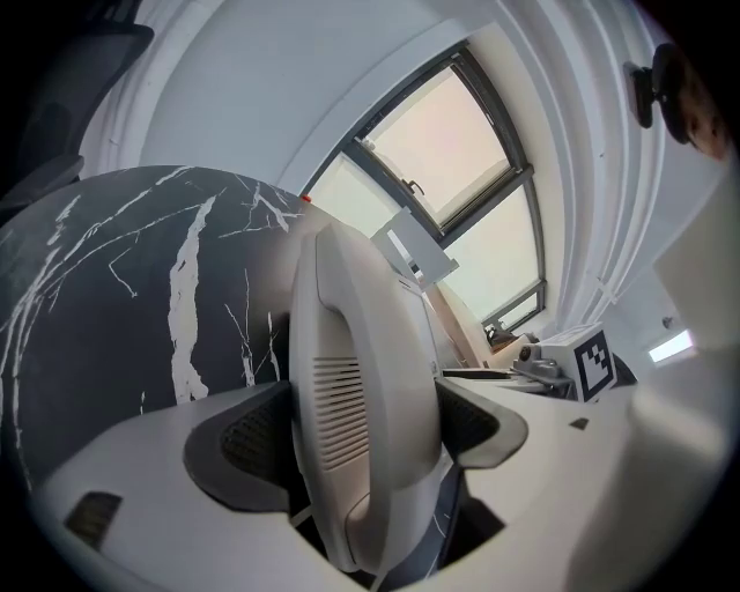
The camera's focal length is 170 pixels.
### Is pixel (428, 274) more in the foreground than pixel (501, 300)? True or false?
true

### How far does the camera sit from pixel (237, 191)? A rough figure will do. Write numbers in words.
nineteen centimetres

### Tell which is farther away: pixel (478, 244) or pixel (383, 212).
pixel (478, 244)

